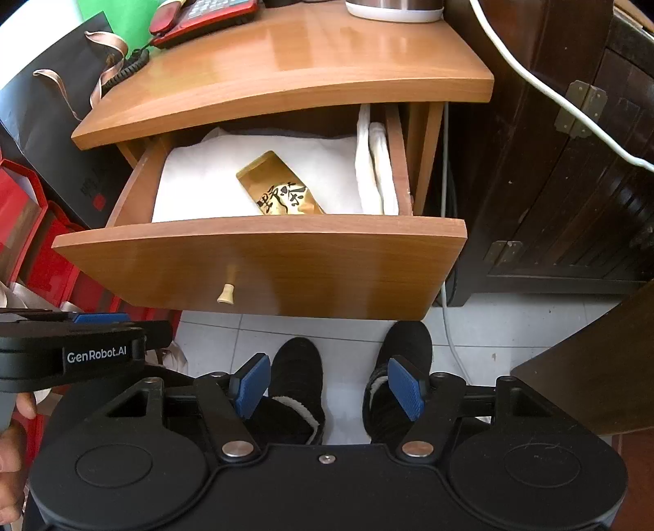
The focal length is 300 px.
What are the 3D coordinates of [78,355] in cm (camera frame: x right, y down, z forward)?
(-9.8, 2.7, 8.6)

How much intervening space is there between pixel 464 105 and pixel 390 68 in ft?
0.523

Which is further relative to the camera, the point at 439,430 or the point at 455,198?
the point at 455,198

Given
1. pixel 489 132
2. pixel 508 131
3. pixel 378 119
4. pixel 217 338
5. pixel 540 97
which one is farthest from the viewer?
pixel 217 338

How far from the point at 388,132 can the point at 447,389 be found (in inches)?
11.03

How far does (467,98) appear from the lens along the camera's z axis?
0.701 ft

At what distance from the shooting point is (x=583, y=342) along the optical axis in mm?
293

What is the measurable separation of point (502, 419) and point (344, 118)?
38.4 centimetres

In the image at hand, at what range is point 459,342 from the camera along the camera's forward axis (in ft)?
1.834

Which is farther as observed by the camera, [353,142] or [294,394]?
[294,394]

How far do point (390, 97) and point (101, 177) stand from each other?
16.58 inches

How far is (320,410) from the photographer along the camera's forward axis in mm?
463

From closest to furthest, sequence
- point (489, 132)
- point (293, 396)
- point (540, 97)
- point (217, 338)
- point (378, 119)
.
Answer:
point (540, 97), point (489, 132), point (378, 119), point (293, 396), point (217, 338)

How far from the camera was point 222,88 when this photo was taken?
0.216 m

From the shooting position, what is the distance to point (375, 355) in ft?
1.867

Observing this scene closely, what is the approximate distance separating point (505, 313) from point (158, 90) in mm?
697

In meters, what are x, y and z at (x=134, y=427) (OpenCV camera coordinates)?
(-0.046, 0.033, 0.055)

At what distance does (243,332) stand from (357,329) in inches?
9.21

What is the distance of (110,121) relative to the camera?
0.761ft

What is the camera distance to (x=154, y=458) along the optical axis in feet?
0.154

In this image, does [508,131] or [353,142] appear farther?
[353,142]

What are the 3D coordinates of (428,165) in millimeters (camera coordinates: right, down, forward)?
(118, -146, 338)

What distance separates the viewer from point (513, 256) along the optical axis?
39.9 cm
